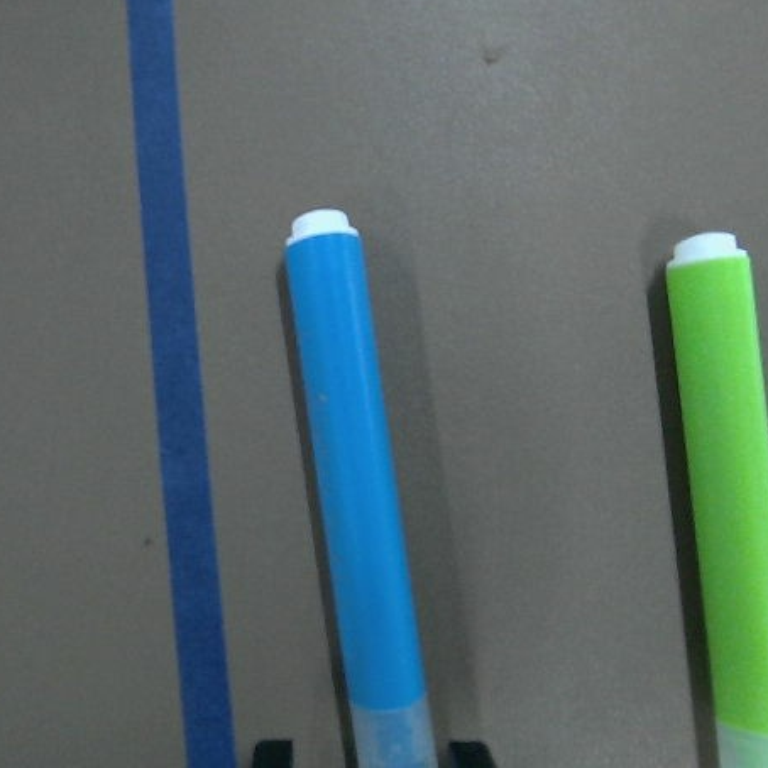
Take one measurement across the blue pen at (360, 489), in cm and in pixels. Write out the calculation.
Real size: about 1.5 cm
Opposite edges: (321, 496), (394, 485)
Size in pixels = sqrt((394 - 321)^2 + (496 - 485)^2) = 74 px
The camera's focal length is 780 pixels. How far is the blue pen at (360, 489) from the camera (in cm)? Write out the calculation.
Depth = focal length * real size / size in pixels = 780 * 1.5 / 74 = 15.8 cm
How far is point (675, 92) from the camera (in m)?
0.171
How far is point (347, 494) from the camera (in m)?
0.151
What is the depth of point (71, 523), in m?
0.164
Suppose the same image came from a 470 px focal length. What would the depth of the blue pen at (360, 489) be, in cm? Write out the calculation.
Depth = focal length * real size / size in pixels = 470 * 1.5 / 74 = 9.5 cm
